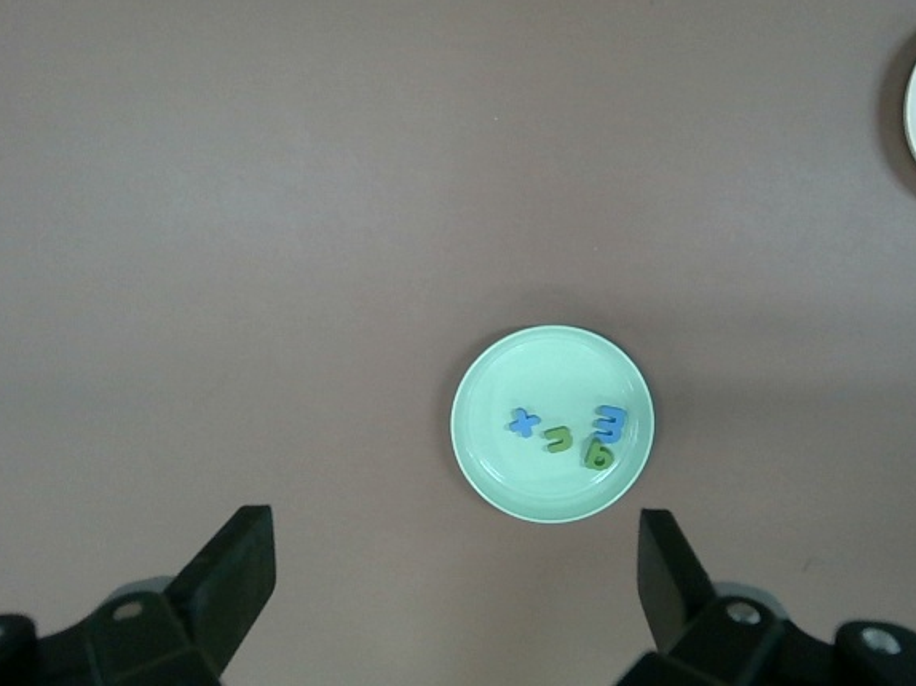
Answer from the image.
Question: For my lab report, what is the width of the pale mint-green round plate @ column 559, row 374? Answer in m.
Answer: ~0.198 m

